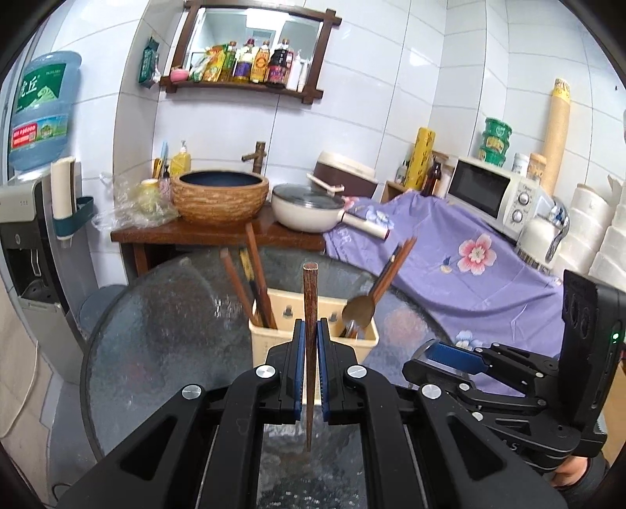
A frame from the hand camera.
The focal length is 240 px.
Q: Is it the spot at (197, 293) or the spot at (264, 83) that's closer to the camera?
A: The spot at (197, 293).
Q: How far is the spot at (197, 293) away from the spot at (481, 116)?
A: 1411 millimeters.
Q: How much distance separates the camera from the spot at (481, 116)?
A: 816 millimeters.
Q: If you measured straight from the spot at (438, 227) to the spot at (254, 217) with a ruler, what would you get?
A: 770 millimeters.
